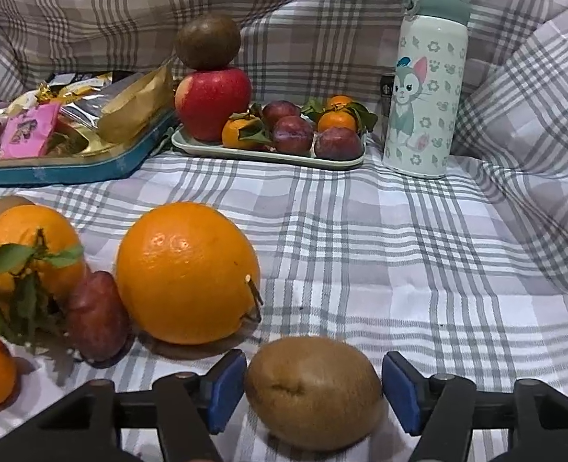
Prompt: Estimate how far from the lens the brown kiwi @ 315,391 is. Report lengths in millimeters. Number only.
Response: 127

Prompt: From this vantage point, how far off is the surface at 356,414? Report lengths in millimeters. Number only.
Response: 128

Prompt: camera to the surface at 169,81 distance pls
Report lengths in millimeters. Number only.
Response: 405

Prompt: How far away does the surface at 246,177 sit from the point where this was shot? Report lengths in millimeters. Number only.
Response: 333

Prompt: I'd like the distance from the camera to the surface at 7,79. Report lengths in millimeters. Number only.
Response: 448

